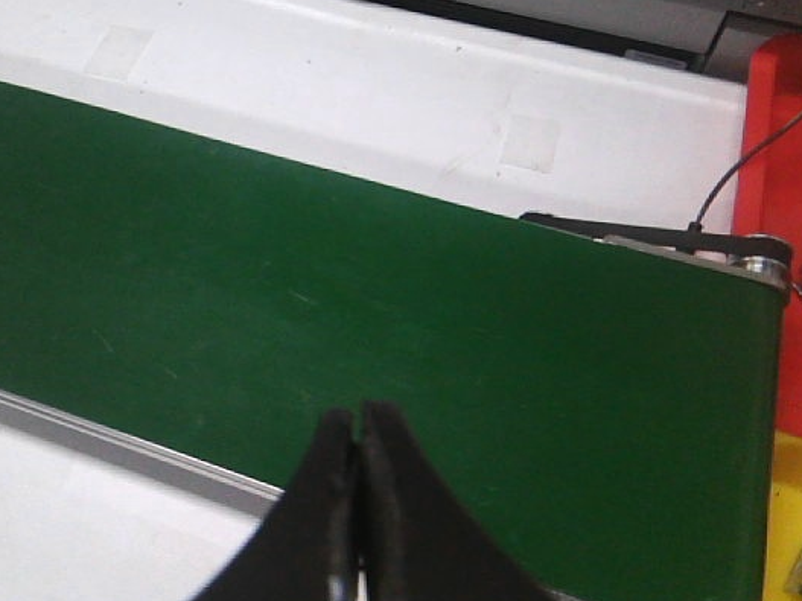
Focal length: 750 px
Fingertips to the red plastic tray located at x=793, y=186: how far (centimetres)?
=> 40.3
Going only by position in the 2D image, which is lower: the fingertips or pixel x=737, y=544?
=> pixel x=737, y=544
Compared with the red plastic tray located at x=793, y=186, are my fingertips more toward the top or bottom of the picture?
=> bottom
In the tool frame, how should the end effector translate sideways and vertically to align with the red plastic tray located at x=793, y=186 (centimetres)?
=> 24.3 to the right, 3.9 down
